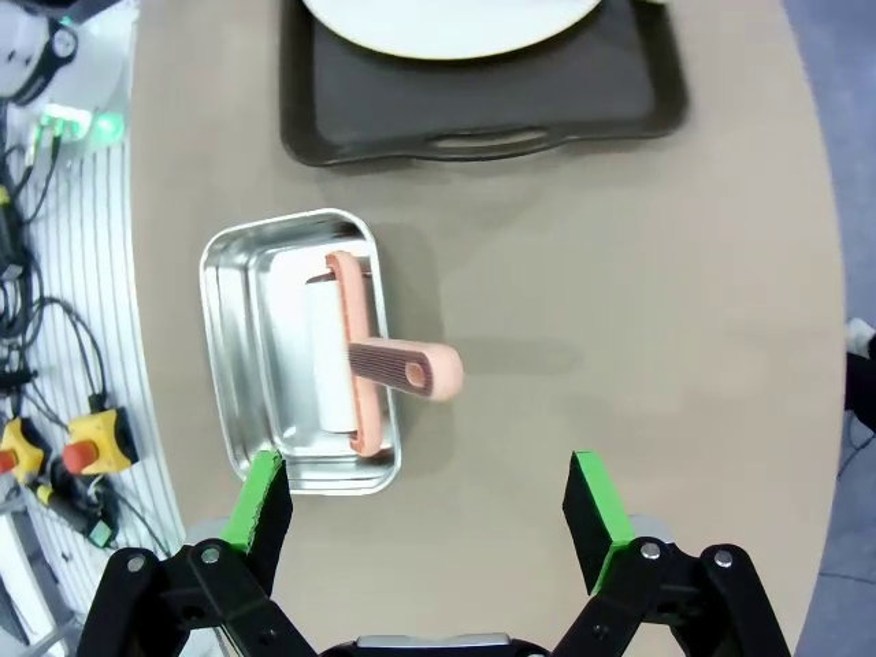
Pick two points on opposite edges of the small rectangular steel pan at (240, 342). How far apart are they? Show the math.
Actual size ≈ 18.6 cm
Edge pixels: (283, 216), (316, 492)
Size in pixels = √((316 − 283)² + (492 − 216)²) = 278 px
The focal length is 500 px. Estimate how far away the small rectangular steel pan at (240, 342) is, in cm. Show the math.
Distance = focal length × actual size / size in pixels = 500 × 18.6 / 278 = 33.5 cm
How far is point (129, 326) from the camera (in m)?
0.55
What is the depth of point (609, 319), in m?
0.33
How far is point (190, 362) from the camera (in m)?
0.38
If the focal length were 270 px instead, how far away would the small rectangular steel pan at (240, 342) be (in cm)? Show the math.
Distance = focal length × actual size / size in pixels = 270 × 18.6 / 278 = 18.1 cm
